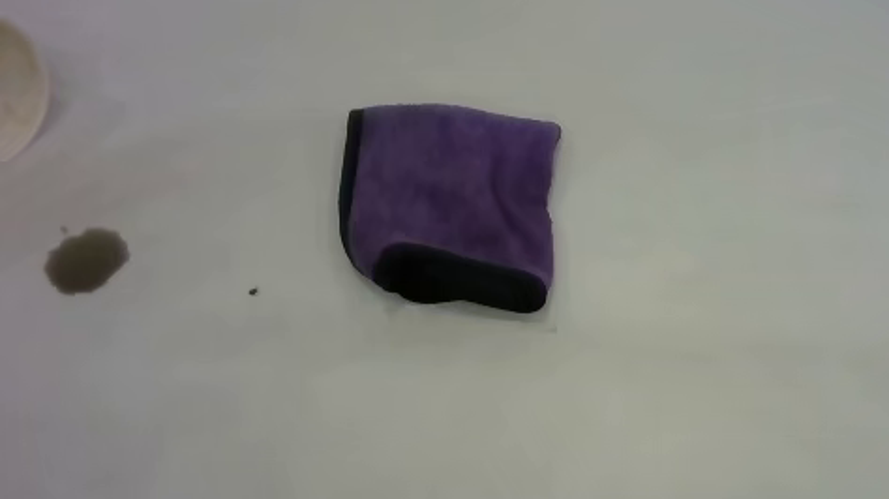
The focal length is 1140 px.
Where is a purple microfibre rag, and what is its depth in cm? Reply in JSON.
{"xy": [443, 212], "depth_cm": 58.4}
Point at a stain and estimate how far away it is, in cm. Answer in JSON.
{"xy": [89, 257], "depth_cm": 57.6}
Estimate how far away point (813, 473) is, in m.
0.516
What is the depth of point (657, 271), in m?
0.573
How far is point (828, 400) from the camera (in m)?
0.535
